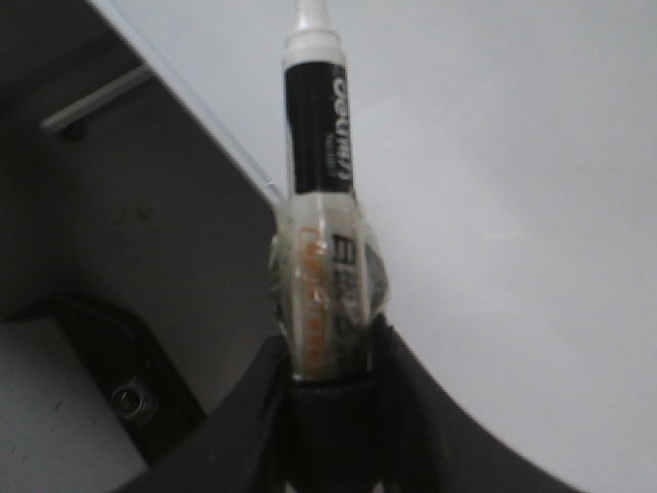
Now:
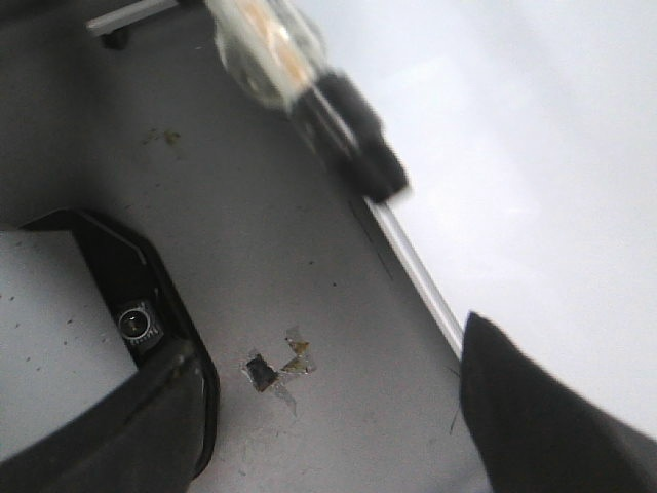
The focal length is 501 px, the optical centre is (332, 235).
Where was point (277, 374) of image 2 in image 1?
hidden
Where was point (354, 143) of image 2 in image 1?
moved
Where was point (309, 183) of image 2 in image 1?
hidden
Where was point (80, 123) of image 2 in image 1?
[55, 213]
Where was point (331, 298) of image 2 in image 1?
hidden
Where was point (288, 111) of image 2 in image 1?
moved
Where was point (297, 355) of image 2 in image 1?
hidden
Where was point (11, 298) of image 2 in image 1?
out of view
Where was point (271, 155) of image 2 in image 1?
[244, 211]
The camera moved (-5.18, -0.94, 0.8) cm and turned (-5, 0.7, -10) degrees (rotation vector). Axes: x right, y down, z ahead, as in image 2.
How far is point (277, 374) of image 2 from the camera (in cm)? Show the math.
Match in image 1: hidden, so can't triangulate
Depth ≈ 93.1 cm
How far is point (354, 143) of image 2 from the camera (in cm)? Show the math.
Match in image 1: it moved, so can't triangulate
Depth ≈ 13.7 cm
